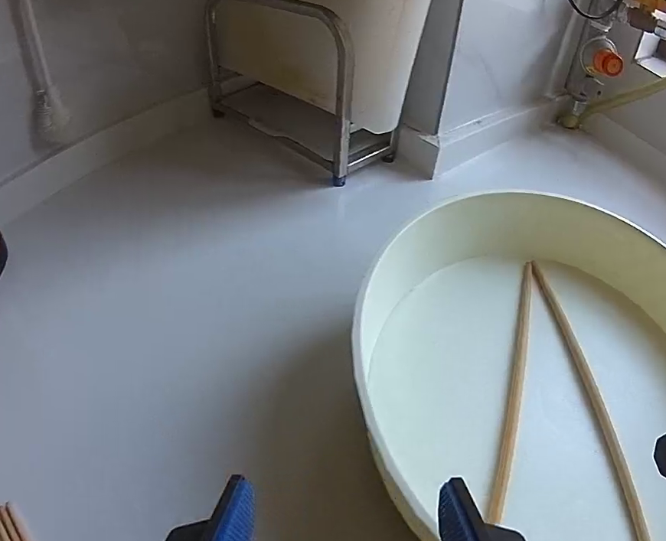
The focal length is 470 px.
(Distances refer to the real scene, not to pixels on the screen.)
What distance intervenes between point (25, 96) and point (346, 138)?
1.064 feet

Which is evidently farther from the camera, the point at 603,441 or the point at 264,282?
the point at 264,282

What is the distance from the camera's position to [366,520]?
23.4cm

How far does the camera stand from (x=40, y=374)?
29.2cm

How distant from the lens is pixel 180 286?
0.35 metres

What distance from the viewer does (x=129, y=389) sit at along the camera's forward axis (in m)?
0.29

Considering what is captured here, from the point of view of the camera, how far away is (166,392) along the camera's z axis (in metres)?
0.29

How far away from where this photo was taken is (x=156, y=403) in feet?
0.92

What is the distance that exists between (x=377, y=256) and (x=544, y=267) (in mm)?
165

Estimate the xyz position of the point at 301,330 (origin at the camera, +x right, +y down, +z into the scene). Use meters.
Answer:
(-0.022, 0.042, 0.326)

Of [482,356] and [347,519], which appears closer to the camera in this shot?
[347,519]

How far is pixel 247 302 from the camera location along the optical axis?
0.34 meters

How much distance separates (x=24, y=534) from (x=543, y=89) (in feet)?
2.35

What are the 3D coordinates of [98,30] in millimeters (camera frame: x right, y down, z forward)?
(-233, -257, 390)

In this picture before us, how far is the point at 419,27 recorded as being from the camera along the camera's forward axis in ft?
1.07

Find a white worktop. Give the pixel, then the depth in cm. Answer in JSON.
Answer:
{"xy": [135, 332], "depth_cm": 32.1}

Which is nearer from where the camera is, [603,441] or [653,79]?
[603,441]

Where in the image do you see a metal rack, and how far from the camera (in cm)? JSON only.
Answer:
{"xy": [288, 87], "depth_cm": 43.7}

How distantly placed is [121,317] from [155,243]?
82mm
